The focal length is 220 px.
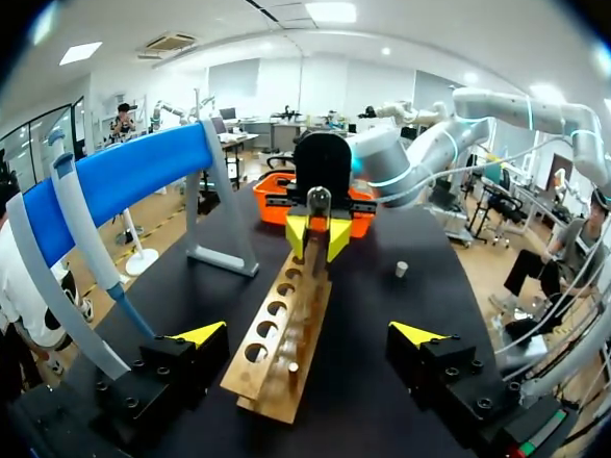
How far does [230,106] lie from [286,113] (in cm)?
205.2

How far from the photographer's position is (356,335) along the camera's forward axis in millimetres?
294

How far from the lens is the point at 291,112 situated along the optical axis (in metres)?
4.146

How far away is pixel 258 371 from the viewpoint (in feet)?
0.541

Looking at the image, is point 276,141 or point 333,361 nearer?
point 333,361

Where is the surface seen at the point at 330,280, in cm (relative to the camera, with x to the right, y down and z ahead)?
(4.6, 9.4, 39.4)

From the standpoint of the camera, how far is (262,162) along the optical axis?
3822 millimetres

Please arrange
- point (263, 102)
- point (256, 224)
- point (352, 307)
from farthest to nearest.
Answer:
point (263, 102) → point (256, 224) → point (352, 307)

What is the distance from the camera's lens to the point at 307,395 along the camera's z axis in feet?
0.700

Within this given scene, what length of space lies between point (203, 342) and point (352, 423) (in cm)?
22.7

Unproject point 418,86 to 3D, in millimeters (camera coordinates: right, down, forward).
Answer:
(2577, -3337, 3831)

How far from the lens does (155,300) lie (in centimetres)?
31.3

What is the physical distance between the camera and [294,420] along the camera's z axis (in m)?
0.183

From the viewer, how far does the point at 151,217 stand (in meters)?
2.115

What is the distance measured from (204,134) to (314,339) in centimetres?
32.9

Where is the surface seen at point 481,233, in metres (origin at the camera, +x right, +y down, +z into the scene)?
(2.311, 0.013, 2.239)

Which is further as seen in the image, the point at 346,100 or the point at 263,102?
the point at 263,102

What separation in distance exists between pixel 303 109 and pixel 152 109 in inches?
140.57

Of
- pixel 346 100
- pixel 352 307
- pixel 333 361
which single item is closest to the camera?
pixel 333 361

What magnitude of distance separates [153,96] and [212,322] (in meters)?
5.548

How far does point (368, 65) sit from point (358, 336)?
17.910ft

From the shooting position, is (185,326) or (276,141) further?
(276,141)

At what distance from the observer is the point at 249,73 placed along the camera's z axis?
4471mm
